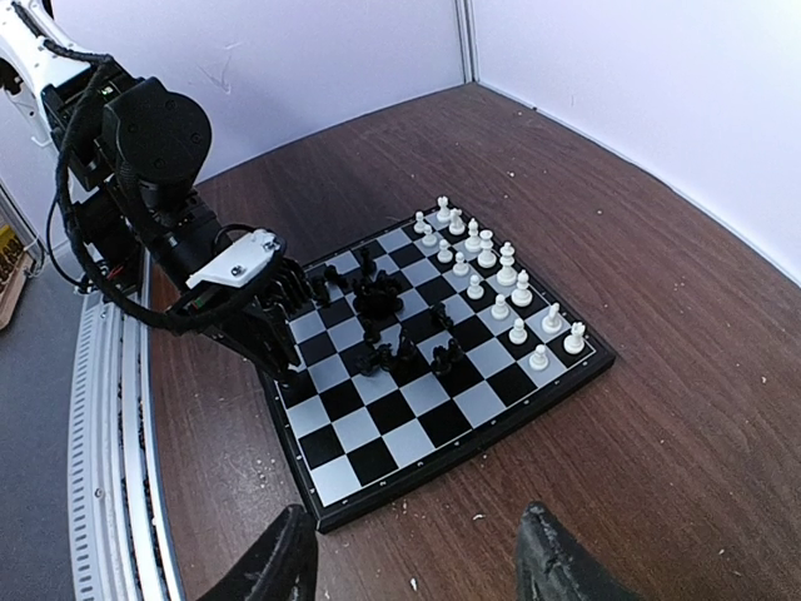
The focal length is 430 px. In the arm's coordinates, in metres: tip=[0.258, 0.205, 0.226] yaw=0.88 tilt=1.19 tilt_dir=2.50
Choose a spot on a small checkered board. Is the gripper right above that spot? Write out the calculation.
Small checkered board: pixel (366, 438)
Going straight down, the gripper lands at: (449, 592)
Gap right in the picture ≈ -0.059 m
Gap up in the picture ≈ 0.120 m
Picture right, in the arm's axes = (cos(yaw), sin(yaw)) = (cos(0.88), sin(0.88)) = (0.637, 0.771)
Picture up, in the arm's axes = (-sin(yaw), cos(yaw)) = (-0.771, 0.637)
Move = gap right × picture right + gap up × picture up = -0.059 × (0.637, 0.771) + 0.120 × (-0.771, 0.637) = (-0.130, 0.031) m
New position = tip + move = (0.258, 0.205) + (-0.130, 0.031) = (0.128, 0.236) m
Length of the move = √((-0.130)² + 0.031²) = 0.134 m
Lined up (within 0.02 m)? 0.134 ≥ 0.02, so no
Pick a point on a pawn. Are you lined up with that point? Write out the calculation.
Pawn: pixel (498, 312)
Going straight down, the gripper lands at: (449, 592)
Gap right in the picture ≈ 0.059 m
Gap up in the picture ≈ 0.229 m
Picture right, in the arm's axes = (cos(yaw), sin(yaw)) = (cos(0.88), sin(0.88)) = (0.637, 0.771)
Picture up, in the arm's axes = (-sin(yaw), cos(yaw)) = (-0.771, 0.637)
Move = gap right × picture right + gap up × picture up = 0.059 × (0.637, 0.771) + 0.229 × (-0.771, 0.637) = (-0.139, 0.191) m
New position = tip + move = (0.258, 0.205) + (-0.139, 0.191) = (0.119, 0.396) m
Length of the move = √((-0.139)² + 0.191²) = 0.236 m
Lined up (within 0.02 m)? 0.236 ≥ 0.02, so no
